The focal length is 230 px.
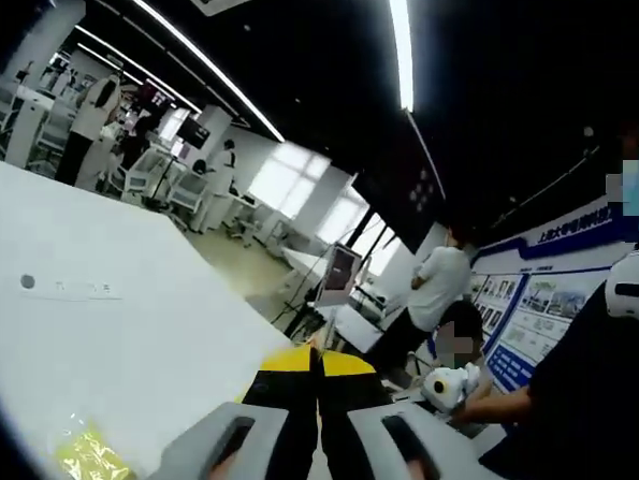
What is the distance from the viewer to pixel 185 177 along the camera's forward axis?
2490 mm

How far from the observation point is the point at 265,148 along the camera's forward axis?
566.9cm

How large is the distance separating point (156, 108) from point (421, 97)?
3.276 m

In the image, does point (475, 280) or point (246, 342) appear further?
point (475, 280)

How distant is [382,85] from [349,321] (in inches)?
104.21

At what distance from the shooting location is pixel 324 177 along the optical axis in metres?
5.223

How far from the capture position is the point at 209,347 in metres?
0.424

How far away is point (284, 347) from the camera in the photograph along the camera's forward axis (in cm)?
61.2

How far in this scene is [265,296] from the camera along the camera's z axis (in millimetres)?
2767

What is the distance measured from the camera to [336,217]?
4.981m

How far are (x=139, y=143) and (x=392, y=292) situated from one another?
4.789m

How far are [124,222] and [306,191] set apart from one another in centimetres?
477.7

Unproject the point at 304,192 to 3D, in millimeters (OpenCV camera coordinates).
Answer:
(-350, -1104, 5239)

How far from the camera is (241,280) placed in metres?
2.737

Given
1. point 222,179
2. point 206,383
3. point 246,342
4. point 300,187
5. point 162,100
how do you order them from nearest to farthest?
point 206,383, point 246,342, point 162,100, point 222,179, point 300,187

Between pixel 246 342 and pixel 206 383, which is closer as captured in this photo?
pixel 206 383

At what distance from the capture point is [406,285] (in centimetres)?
425.5

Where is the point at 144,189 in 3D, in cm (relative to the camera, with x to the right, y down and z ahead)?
(-212.9, -62.2, 212.2)

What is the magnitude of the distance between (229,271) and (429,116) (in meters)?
3.123

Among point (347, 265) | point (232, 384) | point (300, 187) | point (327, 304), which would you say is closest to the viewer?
point (232, 384)

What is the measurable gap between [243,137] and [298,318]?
6.318m

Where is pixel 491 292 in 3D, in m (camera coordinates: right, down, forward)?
(2.266, 0.685, 2.310)

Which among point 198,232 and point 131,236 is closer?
point 131,236
